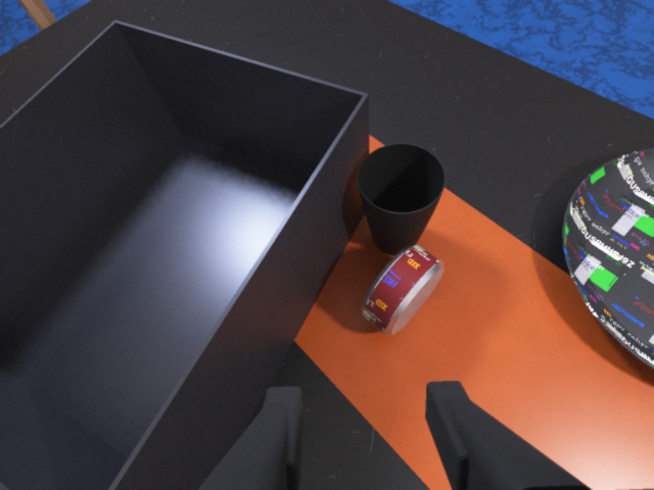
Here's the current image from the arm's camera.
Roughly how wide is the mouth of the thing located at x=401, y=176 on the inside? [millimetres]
74
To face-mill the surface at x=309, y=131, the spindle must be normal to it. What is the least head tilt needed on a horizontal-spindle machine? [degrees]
0
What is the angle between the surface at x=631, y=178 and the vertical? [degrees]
51
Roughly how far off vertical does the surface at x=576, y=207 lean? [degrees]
44
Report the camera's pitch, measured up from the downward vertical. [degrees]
28
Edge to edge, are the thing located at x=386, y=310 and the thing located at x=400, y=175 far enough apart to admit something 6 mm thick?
Yes
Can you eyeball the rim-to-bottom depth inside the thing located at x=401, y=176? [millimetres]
107
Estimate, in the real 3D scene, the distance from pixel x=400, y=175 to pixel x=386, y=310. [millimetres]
143
